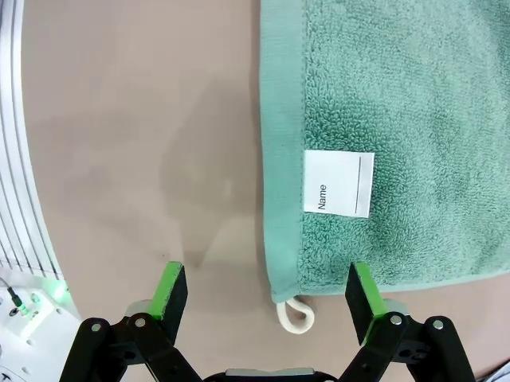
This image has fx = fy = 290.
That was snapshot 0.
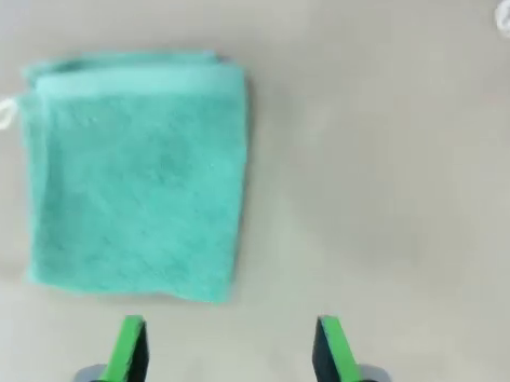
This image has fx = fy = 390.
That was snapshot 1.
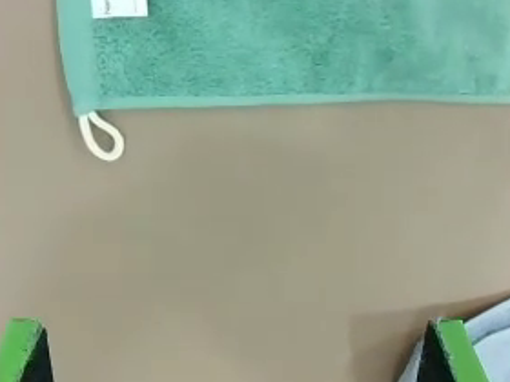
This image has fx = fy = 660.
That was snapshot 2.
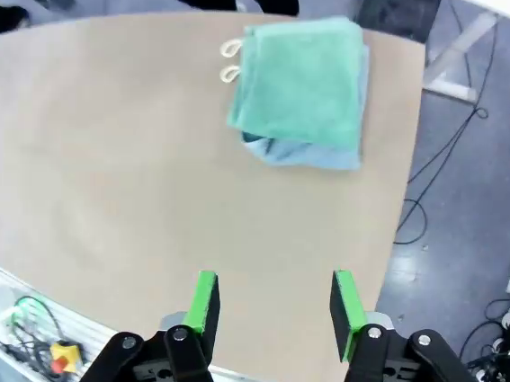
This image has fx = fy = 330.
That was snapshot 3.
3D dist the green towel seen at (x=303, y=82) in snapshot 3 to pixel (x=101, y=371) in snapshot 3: 0.401 meters
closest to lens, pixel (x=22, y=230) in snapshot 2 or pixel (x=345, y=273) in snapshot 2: pixel (x=22, y=230) in snapshot 2
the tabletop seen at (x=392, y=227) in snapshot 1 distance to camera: 0.278 meters
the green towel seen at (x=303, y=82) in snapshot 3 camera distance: 0.415 meters
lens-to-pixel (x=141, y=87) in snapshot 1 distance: 0.269 meters
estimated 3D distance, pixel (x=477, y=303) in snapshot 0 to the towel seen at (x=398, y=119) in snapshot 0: 0.168 meters
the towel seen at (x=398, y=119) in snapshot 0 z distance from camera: 0.120 meters
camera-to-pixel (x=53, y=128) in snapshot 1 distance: 0.278 meters
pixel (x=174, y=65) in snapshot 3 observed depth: 0.510 meters
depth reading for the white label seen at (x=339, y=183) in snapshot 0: 0.132 meters
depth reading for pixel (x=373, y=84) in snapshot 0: 0.115 meters
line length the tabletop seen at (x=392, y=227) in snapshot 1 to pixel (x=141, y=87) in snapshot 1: 0.209 meters
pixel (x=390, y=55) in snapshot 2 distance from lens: 0.389 meters
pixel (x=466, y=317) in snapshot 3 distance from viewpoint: 1.211 meters
